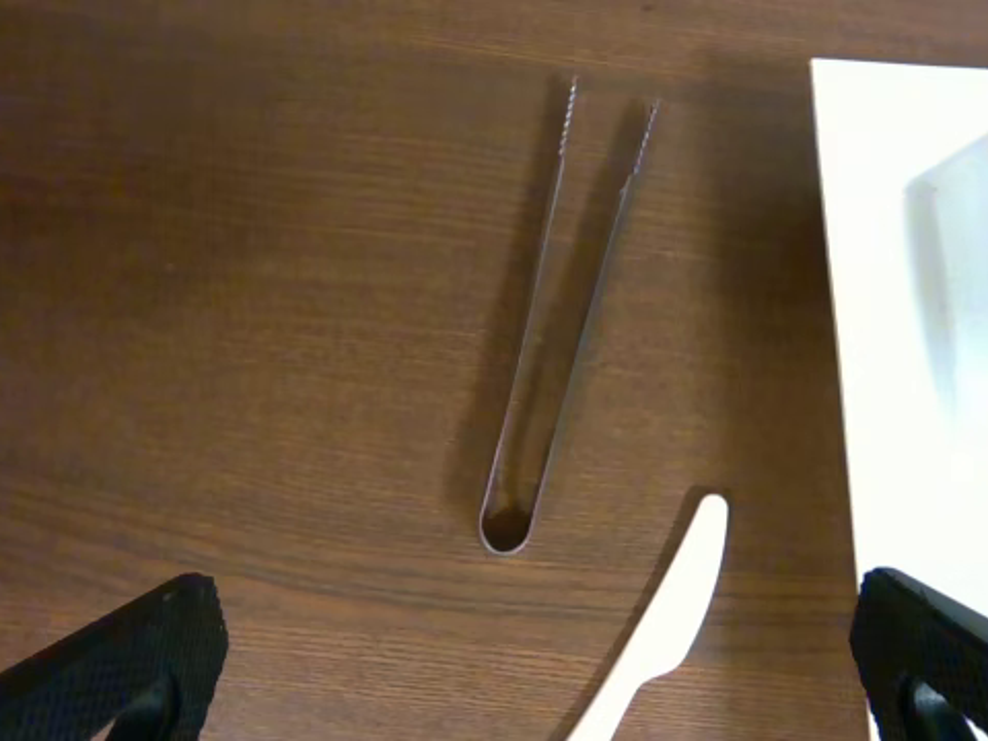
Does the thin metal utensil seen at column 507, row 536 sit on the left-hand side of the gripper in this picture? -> Yes
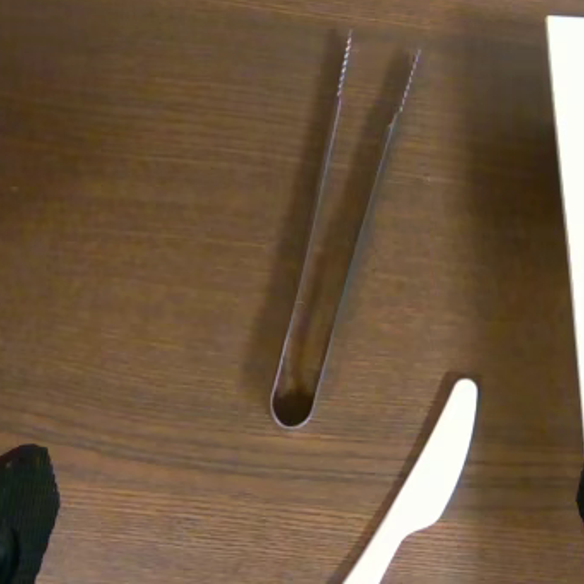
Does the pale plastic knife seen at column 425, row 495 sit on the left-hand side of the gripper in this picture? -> No
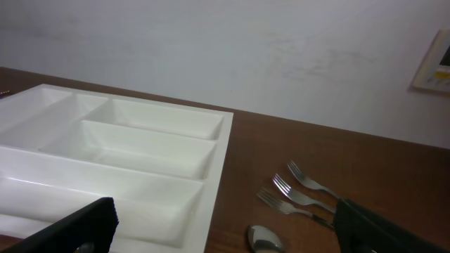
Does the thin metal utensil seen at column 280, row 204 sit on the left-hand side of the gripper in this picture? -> No
